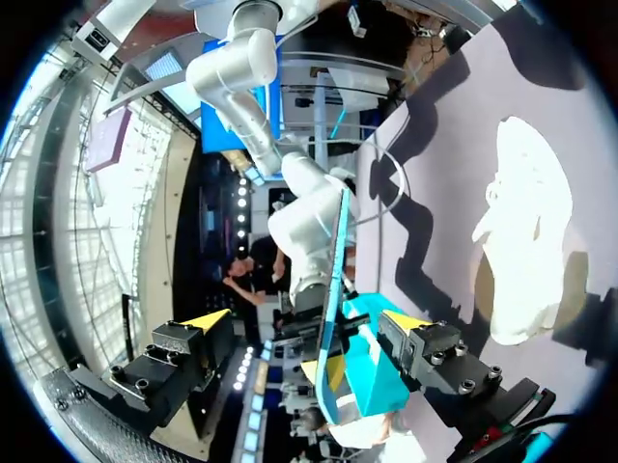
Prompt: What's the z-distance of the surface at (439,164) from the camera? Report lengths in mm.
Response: Looks like 372 mm.

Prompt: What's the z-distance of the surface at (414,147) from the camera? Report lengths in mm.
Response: Looks like 466 mm.

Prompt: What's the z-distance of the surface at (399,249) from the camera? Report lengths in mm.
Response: Looks like 595 mm.

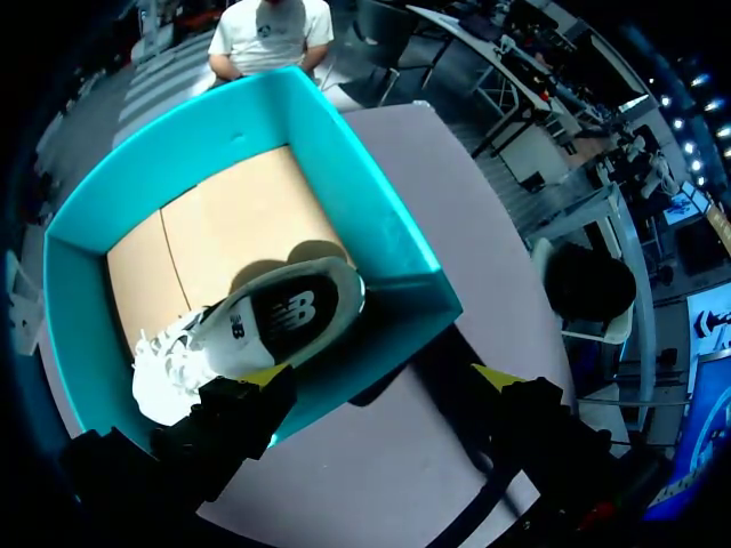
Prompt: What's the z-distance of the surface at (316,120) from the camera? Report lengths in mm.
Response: Looks like 189 mm.

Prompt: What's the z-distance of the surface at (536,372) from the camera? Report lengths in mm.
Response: Looks like 368 mm.

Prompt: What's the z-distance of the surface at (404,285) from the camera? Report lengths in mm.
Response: Looks like 218 mm.

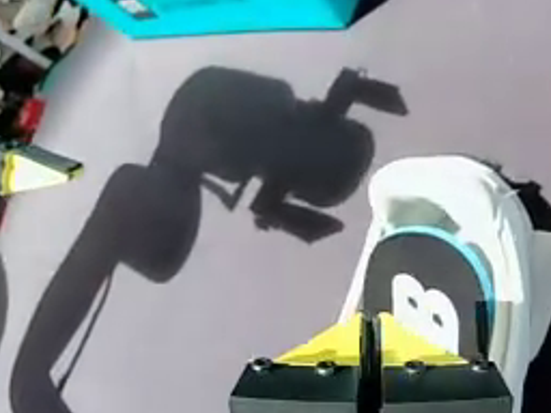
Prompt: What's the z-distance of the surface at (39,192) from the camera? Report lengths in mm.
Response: Looks like 624 mm.

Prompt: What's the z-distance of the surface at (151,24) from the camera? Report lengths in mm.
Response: Looks like 495 mm.

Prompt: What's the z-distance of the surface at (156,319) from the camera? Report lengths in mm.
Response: Looks like 389 mm.

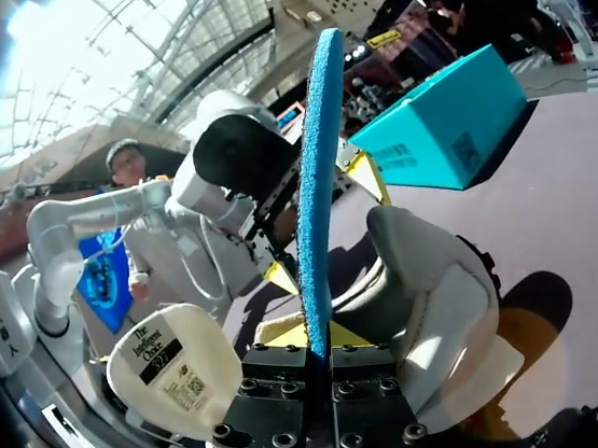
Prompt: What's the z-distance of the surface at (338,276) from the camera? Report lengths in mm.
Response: Looks like 357 mm.

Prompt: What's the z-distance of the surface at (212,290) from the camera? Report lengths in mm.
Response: Looks like 860 mm.

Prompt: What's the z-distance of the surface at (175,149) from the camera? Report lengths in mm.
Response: Looks like 5485 mm.

